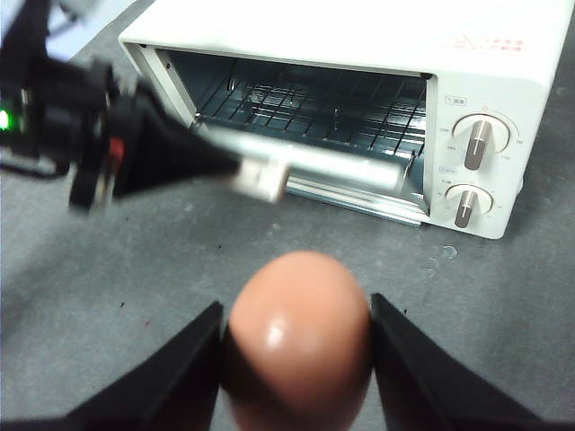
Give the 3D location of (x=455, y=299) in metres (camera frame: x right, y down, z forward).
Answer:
(0.148, 0.078, 0.373)

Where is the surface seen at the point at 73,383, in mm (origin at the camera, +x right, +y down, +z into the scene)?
(-223, 171, 409)

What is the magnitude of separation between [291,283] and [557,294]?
1.129ft

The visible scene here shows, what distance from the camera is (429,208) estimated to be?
38.0cm

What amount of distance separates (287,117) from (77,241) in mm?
313

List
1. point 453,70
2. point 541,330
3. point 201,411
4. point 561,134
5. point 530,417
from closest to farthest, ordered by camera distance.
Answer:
point 530,417 → point 201,411 → point 453,70 → point 541,330 → point 561,134

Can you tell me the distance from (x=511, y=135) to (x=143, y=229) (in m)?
0.417

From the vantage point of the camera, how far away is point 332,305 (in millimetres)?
102

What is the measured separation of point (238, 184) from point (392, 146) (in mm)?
233

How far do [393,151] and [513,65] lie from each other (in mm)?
223

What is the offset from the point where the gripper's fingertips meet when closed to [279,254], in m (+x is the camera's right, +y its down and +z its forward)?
(-0.017, 0.015, 0.321)

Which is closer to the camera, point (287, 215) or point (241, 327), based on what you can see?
point (241, 327)

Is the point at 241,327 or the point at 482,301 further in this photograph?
the point at 482,301

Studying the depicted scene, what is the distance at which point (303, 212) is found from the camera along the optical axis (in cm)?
46.9

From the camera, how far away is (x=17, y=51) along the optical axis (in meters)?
0.236

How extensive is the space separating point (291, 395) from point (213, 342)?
23 millimetres

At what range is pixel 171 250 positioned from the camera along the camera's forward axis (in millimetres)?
480

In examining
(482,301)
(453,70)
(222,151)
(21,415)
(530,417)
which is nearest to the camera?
(530,417)

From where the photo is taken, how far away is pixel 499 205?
0.328 m

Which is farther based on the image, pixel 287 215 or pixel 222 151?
pixel 287 215

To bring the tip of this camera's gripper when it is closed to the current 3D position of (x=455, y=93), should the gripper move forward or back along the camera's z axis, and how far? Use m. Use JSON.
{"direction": "forward", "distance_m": 0.140}

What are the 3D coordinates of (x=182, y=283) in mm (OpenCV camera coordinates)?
(-124, 77, 450)

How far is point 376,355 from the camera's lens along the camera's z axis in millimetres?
104

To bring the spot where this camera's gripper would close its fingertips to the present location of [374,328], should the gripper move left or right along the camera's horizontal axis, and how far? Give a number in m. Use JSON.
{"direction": "right", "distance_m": 0.020}

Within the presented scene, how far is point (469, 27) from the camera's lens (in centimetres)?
26.8

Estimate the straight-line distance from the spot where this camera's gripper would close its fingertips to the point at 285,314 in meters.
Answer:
0.024

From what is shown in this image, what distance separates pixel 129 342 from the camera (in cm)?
42.2
